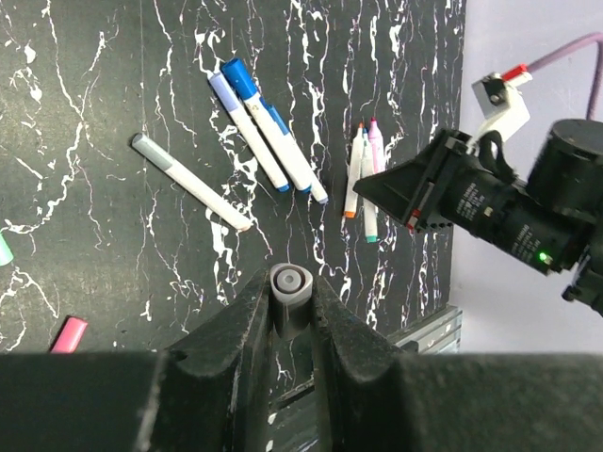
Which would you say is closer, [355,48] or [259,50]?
[259,50]

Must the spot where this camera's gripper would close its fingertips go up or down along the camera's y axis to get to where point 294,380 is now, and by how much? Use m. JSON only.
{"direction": "down", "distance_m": 0.150}

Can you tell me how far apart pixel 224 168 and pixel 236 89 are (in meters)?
0.066

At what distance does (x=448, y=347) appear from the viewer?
30.68 inches

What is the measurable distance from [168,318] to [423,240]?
0.456 metres

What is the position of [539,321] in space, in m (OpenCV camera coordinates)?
(0.415, 0.167, 0.707)

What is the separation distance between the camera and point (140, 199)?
293 millimetres

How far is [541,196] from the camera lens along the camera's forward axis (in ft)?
1.005

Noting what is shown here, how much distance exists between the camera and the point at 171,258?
12.47 inches

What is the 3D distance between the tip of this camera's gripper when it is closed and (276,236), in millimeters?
255

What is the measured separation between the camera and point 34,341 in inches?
9.81

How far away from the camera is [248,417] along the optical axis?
0.069 metres

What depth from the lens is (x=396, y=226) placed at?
584mm

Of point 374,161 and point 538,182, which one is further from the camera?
point 374,161

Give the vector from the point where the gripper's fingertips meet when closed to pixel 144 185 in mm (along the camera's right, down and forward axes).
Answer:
(-110, -50, 146)

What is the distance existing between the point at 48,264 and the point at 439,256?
2.008 ft

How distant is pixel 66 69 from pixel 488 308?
76.0 centimetres

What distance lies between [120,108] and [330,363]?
0.867ft

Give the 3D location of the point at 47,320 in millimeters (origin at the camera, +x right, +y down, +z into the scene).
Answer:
(-161, 60, 254)

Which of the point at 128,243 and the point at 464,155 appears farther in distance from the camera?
the point at 464,155

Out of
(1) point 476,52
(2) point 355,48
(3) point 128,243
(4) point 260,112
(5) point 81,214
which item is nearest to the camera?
(5) point 81,214

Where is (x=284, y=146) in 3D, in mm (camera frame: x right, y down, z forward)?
(-16, -74, 381)

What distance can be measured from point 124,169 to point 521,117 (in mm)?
332

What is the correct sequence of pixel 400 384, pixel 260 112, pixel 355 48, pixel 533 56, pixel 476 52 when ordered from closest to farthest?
pixel 400 384 → pixel 260 112 → pixel 355 48 → pixel 533 56 → pixel 476 52

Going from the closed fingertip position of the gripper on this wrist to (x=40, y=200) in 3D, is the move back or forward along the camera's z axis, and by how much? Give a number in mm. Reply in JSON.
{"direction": "forward", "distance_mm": 96}

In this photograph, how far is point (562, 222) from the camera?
1.038ft

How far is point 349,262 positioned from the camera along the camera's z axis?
50.2cm
